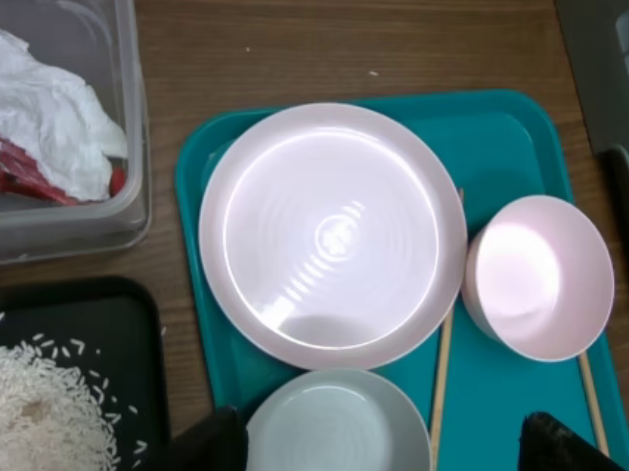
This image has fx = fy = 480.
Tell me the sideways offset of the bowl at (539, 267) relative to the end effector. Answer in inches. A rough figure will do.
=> right 5 inches
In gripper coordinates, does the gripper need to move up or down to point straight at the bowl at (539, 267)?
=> down
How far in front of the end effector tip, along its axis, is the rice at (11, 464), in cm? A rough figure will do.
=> approx. 12 centimetres
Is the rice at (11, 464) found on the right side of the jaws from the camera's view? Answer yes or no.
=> no
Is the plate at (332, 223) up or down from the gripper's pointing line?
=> down
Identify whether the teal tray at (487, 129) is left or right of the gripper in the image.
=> right
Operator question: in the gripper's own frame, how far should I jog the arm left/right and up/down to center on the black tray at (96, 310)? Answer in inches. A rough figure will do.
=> left 7 inches, down 3 inches
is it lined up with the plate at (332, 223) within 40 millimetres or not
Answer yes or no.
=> no
